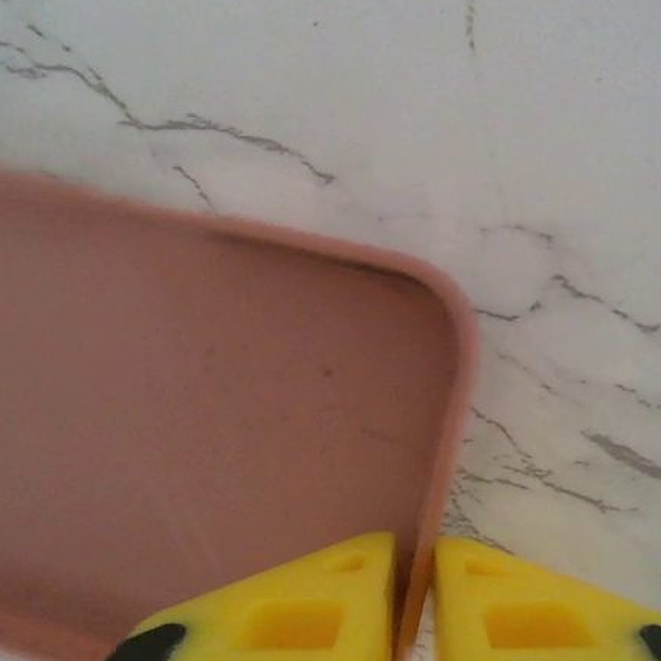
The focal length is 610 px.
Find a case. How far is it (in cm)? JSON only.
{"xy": [183, 420], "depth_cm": 9.8}
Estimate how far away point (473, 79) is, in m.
0.090
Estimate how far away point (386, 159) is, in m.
0.093
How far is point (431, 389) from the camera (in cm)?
9.2
